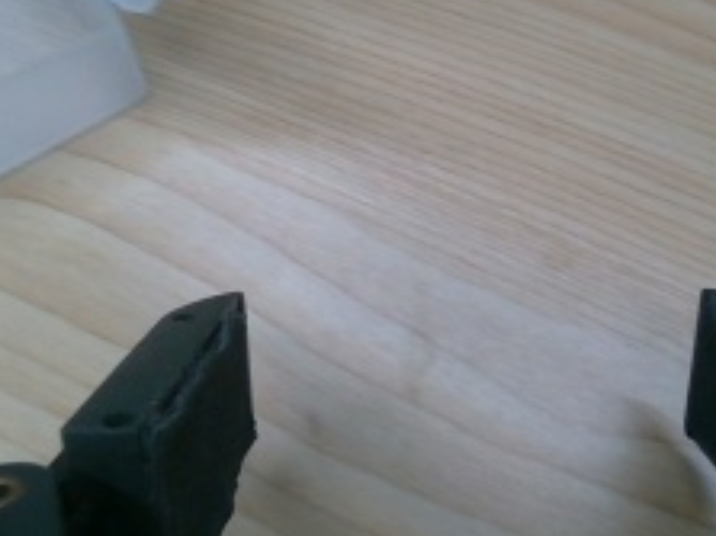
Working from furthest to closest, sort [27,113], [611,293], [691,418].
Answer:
[27,113], [611,293], [691,418]

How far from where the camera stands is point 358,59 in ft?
0.525

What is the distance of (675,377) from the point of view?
4.42 inches

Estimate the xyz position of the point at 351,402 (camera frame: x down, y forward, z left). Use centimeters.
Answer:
(2.2, 11.5, 0.1)

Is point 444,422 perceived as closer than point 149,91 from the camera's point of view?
Yes

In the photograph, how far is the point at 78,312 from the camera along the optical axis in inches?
5.11

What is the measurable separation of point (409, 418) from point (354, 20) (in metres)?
0.100

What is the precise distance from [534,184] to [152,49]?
9.5 cm

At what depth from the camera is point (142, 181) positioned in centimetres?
14.6

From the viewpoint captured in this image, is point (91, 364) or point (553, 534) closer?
point (553, 534)

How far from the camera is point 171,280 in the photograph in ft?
0.432

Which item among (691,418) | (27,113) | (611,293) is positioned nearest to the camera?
(691,418)

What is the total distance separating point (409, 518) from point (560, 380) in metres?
0.034

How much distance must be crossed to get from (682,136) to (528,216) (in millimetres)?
39

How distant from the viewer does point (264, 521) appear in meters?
0.106

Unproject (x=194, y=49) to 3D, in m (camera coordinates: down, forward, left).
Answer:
(-0.051, 0.166, 0.038)

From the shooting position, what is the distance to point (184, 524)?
0.226 feet

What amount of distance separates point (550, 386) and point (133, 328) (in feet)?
0.242

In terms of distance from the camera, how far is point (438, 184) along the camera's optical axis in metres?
0.139

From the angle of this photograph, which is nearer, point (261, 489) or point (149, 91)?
point (261, 489)

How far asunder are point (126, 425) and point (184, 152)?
93mm

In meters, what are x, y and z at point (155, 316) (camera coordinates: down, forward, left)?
(0.009, 0.128, 0.036)

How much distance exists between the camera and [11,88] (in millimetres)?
137
